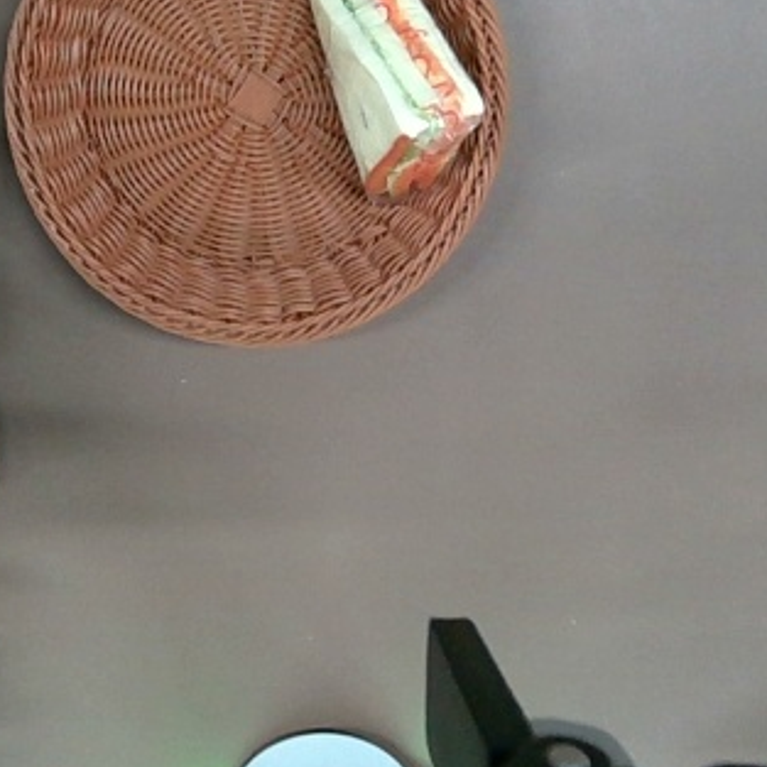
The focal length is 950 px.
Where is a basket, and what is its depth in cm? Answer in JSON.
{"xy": [162, 126], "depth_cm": 59.0}
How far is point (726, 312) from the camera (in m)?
0.627
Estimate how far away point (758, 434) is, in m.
0.643
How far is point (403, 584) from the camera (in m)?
0.669
